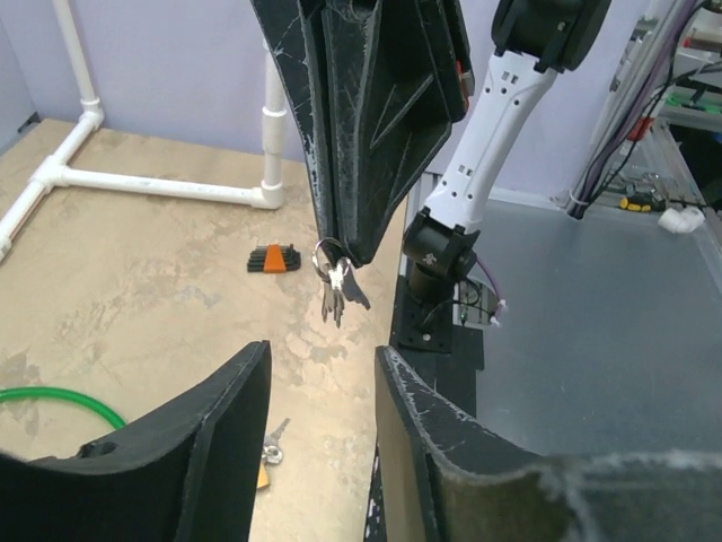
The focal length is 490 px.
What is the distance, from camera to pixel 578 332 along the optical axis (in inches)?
27.01

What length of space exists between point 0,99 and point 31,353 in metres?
0.542

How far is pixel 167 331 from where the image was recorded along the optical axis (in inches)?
24.06

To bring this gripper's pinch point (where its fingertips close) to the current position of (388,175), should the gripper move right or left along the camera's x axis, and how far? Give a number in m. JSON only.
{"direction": "right", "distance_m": 0.022}

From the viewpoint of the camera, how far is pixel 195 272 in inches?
26.95

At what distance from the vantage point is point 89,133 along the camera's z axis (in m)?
0.866

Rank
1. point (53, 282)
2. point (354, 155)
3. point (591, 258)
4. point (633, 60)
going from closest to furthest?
point (354, 155) → point (53, 282) → point (633, 60) → point (591, 258)

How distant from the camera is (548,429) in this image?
22.67 inches

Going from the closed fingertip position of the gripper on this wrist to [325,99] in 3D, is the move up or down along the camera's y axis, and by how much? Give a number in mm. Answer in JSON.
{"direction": "up", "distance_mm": 80}

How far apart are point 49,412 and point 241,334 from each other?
0.229 metres

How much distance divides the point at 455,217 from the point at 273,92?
0.299m

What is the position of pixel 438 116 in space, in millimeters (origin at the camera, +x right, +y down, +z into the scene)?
(30, -60, 192)

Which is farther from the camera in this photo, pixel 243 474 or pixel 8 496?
pixel 243 474

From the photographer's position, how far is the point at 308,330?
0.640 metres

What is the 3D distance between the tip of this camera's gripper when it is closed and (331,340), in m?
0.490

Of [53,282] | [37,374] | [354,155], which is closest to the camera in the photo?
[354,155]

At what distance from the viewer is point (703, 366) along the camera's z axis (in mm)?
672

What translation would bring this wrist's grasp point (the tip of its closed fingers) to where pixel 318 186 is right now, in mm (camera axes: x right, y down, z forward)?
(-1, -52, 6)

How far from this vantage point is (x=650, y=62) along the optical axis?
69.0cm

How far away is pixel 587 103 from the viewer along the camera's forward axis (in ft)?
2.552

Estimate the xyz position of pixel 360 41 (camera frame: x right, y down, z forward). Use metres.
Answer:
(0.000, -0.071, 0.150)

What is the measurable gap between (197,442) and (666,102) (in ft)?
4.512

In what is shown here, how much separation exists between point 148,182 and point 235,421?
76.1 centimetres

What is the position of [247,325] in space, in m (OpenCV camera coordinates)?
(-0.150, 0.072, 0.634)

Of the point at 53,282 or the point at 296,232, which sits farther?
the point at 296,232

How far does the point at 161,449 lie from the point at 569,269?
791mm

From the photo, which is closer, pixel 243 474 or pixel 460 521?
pixel 460 521
